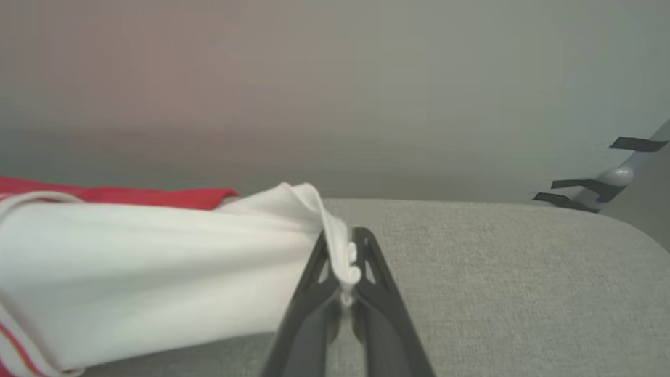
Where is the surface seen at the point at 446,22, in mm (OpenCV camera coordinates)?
(99, -148, 321)

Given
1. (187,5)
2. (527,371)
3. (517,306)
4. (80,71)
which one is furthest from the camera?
(80,71)

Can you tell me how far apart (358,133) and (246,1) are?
0.18 metres

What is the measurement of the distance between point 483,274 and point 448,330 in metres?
0.06

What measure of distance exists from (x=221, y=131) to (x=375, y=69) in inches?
7.40

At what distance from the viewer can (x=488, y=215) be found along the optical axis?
295mm

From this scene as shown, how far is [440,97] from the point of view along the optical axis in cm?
38.6

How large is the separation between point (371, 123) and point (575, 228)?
8.85 inches

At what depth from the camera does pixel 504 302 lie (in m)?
0.24

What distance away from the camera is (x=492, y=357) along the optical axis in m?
0.21

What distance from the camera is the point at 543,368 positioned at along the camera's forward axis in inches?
8.32

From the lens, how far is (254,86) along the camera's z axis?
1.211 ft

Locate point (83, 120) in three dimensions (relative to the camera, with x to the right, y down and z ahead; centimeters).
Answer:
(-28.0, -7.5, 39.2)

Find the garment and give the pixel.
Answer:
(123, 272)

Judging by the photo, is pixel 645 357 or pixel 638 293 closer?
pixel 645 357

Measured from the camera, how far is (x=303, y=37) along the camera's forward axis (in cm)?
32.8

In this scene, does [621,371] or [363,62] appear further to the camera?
[363,62]

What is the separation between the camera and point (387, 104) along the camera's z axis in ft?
1.28
